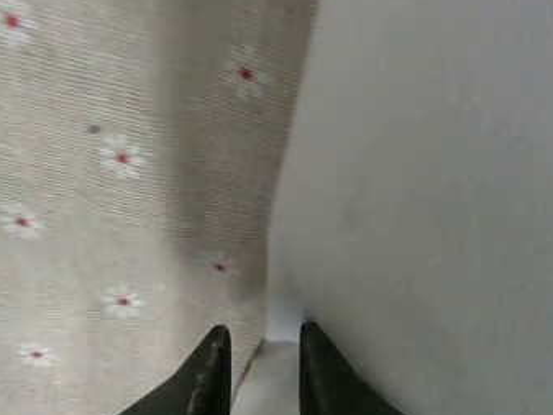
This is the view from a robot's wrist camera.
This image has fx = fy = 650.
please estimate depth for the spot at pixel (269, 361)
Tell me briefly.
Depth: 162 mm.
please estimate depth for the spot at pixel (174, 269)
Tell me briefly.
Depth: 160 mm.
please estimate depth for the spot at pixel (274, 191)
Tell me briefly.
Depth: 149 mm.
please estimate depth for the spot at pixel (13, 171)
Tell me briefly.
Depth: 148 mm.
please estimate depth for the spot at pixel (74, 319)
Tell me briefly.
Depth: 170 mm.
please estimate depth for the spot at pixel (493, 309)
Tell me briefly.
Depth: 140 mm.
